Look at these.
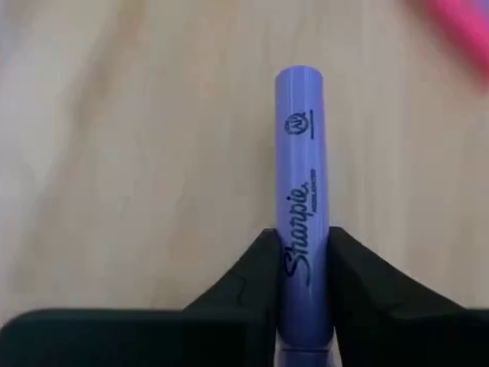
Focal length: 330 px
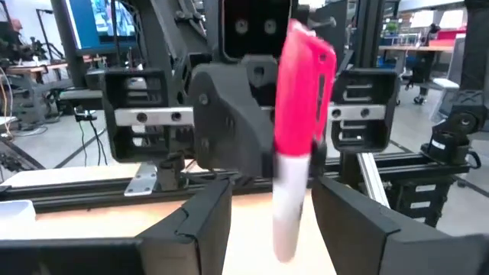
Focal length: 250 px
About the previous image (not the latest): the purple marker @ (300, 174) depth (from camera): 0.10 meters
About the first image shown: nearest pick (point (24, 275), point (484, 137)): point (24, 275)
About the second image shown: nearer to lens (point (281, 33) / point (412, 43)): point (281, 33)
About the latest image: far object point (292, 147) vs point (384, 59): point (384, 59)
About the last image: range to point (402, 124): 3.32 meters
